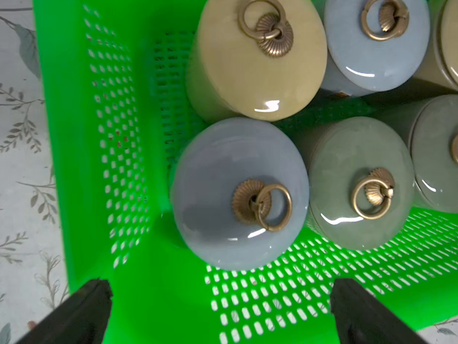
What horizontal direction, left or right, takes the blue-grey canister at (239, 193) to the bright green basket at (74, 86) in this picture? left
Does forward motion of 0.027 m put the gripper's fingertips on the near side of the point level with the bright green basket at (74, 86)? (Y/N) Y
Does a forward translation of 0.02 m leave the gripper's fingertips short of the point level with the blue-grey canister at (239, 193)? (Y/N) Y
